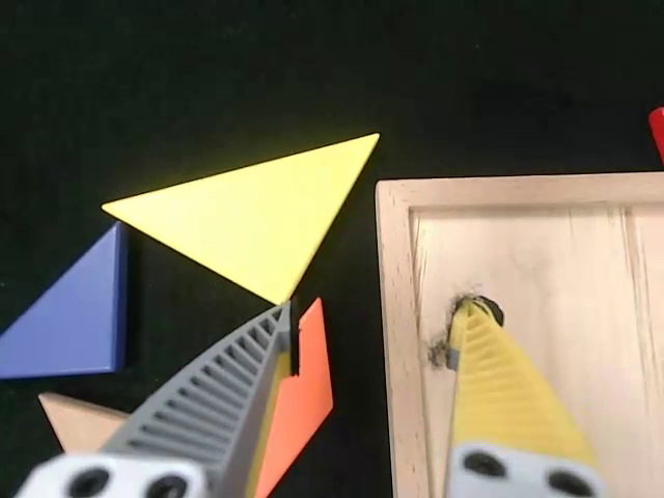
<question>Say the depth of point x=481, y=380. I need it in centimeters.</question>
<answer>9.9 cm</answer>
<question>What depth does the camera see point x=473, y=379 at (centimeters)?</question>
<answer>10.0 cm</answer>
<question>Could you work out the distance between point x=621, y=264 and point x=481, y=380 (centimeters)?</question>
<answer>9.1 cm</answer>
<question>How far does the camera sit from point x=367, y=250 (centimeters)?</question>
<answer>15.7 cm</answer>
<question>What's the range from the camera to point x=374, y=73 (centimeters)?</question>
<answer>17.1 cm</answer>
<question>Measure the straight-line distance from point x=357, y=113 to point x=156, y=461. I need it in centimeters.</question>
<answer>12.9 cm</answer>
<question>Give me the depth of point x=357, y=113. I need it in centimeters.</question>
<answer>16.7 cm</answer>
